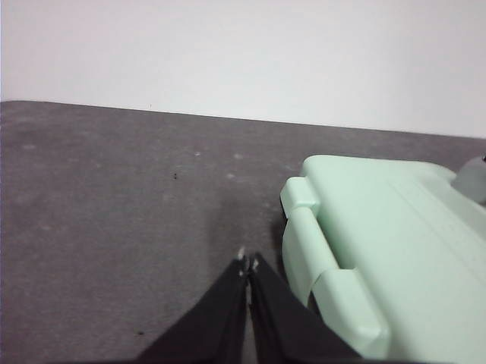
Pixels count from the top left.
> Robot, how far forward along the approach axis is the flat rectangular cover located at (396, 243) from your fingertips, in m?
Roughly 0.090 metres
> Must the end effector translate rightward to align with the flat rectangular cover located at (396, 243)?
Yes
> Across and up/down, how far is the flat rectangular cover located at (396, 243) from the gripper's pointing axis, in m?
Right: 0.099 metres, down: 0.049 metres
